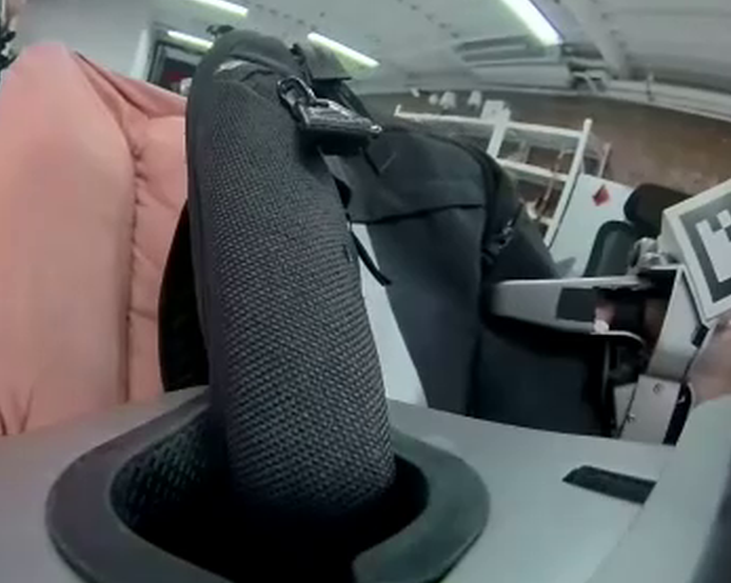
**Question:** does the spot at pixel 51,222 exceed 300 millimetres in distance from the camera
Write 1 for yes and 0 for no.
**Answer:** 0

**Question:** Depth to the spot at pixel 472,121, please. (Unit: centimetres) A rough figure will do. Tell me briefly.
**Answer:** The distance between the lens and the spot at pixel 472,121 is 375 centimetres.

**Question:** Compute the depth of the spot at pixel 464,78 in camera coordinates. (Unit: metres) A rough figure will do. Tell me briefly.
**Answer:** The depth of the spot at pixel 464,78 is 4.47 metres.

